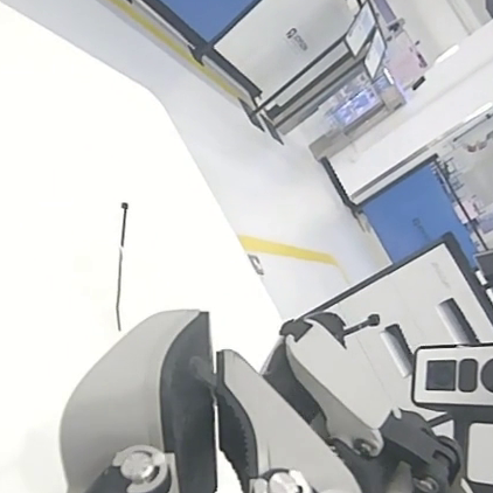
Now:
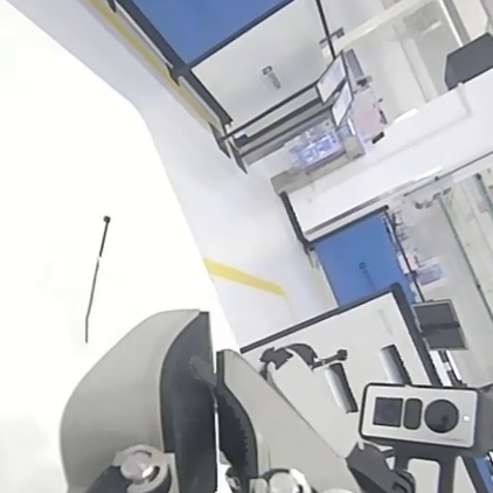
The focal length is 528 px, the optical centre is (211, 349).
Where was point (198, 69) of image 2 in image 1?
[220, 45]
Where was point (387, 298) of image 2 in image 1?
[439, 251]
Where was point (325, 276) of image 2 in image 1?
[377, 237]
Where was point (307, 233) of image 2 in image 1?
[353, 195]
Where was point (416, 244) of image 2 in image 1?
[473, 191]
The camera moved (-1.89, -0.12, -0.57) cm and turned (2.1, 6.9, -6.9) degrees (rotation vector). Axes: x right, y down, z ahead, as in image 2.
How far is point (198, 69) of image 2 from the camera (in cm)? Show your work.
Same point in image 1: (220, 45)
Lens distortion: small
Corrected for the turn = (220, 45) rotated by (-2.1, -6.9, 6.9) degrees = (192, 69)
Parallax in x = 192 − 198 = -6 px, too small to triangulate
Depth by eye ≈ 313.6 cm
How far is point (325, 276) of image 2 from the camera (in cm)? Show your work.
Same point in image 1: (377, 237)
Lens distortion: small
Corrected for the turn = (377, 237) rotated by (-2.1, -6.9, 6.9) degrees = (319, 276)
Parallax in x = 319 − 325 = -6 px, too small to triangulate
Depth by eye ≈ 431.1 cm
